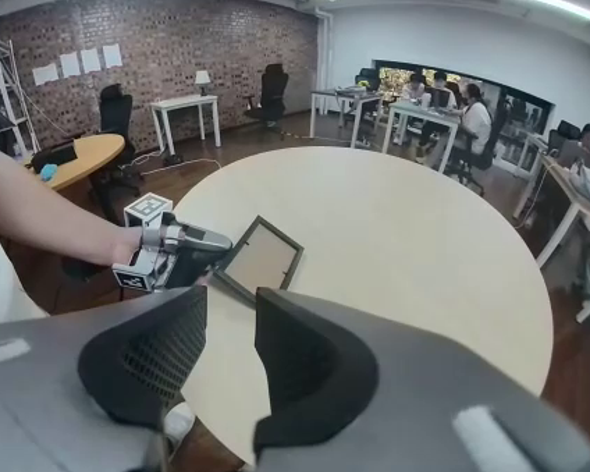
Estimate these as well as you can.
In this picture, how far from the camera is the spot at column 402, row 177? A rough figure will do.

~0.6 m.

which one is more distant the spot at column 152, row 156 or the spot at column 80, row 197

The spot at column 152, row 156.

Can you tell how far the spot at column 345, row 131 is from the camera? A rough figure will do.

~3.2 m.

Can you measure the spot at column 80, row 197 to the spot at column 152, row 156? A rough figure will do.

~1.0 m.

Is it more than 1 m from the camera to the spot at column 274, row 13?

Yes.

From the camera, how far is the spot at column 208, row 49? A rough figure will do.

~1.8 m.

